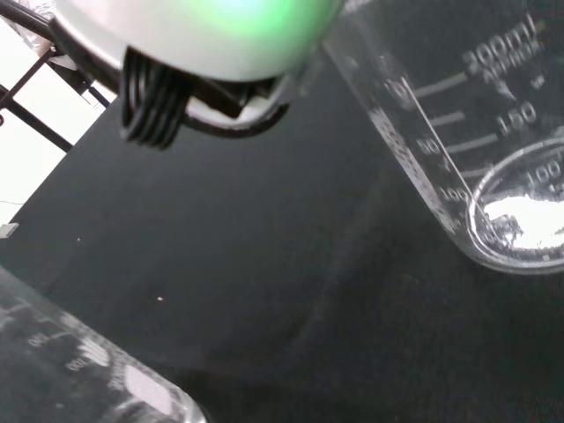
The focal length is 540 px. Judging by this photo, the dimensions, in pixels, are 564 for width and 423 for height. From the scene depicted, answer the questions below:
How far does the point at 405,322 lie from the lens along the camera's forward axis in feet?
0.585

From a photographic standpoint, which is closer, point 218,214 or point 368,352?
point 368,352

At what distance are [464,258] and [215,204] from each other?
0.555ft

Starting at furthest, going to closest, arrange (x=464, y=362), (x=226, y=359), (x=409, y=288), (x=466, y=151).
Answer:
(x=226, y=359) → (x=409, y=288) → (x=464, y=362) → (x=466, y=151)

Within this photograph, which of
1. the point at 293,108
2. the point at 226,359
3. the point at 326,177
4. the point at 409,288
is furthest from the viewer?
the point at 293,108

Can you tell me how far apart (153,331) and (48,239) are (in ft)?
0.776

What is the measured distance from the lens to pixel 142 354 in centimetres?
25.8

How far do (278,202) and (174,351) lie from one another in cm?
8.8

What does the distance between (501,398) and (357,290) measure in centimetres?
6.8

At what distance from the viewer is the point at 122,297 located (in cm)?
30.8

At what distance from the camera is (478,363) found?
15.4 cm

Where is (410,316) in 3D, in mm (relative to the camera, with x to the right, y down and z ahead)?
(42, 35, 179)

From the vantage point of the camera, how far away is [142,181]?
41.7 cm

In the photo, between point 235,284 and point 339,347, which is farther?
point 235,284

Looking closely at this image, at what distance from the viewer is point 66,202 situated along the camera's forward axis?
0.497 meters

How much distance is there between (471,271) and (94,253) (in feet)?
0.912

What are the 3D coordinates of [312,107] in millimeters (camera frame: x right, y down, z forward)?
(17, -64, 325)

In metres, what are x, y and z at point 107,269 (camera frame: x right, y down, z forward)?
(-0.113, 0.036, 0.345)

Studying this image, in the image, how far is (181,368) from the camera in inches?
9.17

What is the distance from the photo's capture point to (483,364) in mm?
153

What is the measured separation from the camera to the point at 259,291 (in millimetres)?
236

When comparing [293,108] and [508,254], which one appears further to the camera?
[293,108]

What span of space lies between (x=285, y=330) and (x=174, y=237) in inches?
5.16
